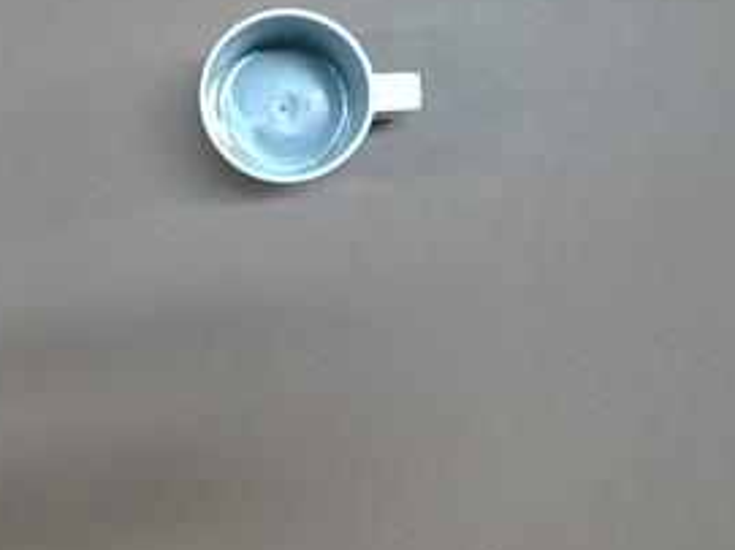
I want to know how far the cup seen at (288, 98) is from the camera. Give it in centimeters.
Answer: About 59 centimeters
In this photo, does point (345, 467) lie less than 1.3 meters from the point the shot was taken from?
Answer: Yes
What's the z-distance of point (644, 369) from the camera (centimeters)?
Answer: About 63 centimeters
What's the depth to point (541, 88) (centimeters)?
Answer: About 60 centimeters
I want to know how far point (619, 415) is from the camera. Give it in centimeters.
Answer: About 63 centimeters
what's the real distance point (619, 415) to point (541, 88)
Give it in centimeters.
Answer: About 19 centimeters
